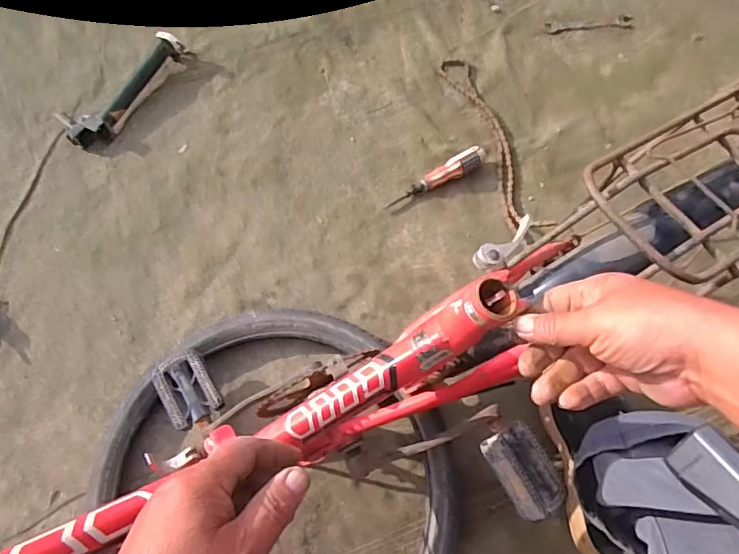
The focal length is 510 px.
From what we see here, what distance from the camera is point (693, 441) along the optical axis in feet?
0.895

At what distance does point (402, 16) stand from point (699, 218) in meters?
0.696

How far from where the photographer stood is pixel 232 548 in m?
0.259

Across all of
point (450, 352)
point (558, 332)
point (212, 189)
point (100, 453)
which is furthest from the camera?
point (212, 189)

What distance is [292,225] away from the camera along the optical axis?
0.811m

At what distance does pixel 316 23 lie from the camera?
971 mm

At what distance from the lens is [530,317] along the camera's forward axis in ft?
1.234

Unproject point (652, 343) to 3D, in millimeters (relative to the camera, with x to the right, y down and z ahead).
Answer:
(166, 39, 313)

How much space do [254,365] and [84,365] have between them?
24.9cm

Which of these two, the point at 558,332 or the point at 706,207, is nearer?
the point at 558,332

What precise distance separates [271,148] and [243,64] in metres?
0.194

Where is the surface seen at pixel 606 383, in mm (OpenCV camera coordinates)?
(167, 76, 376)

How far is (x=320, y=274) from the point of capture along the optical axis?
2.575 ft

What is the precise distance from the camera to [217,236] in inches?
31.35

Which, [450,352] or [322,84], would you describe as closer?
[450,352]

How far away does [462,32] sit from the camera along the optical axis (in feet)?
3.185

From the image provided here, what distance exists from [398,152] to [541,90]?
11.15 inches

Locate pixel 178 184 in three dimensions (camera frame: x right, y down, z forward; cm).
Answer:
(-32.0, -15.5, 83.4)

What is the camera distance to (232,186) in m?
0.835

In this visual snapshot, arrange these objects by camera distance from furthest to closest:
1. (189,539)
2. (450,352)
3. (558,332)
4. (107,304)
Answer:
1. (107,304)
2. (450,352)
3. (558,332)
4. (189,539)

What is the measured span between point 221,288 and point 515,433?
459mm

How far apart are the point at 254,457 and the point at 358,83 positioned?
768mm

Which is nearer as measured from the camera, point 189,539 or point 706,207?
point 189,539
